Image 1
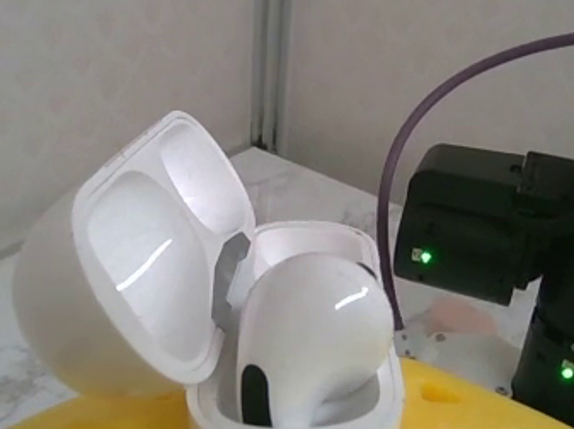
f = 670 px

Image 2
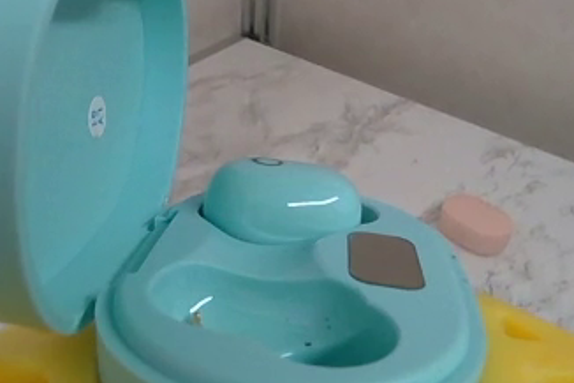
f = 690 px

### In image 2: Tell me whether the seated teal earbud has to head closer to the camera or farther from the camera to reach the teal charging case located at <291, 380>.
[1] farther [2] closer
[2] closer

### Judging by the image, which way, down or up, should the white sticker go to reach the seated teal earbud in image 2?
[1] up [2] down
[2] down

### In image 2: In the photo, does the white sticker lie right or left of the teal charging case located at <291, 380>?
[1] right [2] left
[2] left

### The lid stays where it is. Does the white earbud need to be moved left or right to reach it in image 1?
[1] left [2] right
[1] left

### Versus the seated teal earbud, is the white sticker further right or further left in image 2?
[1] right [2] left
[2] left

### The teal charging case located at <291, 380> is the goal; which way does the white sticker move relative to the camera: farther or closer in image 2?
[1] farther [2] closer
[2] closer

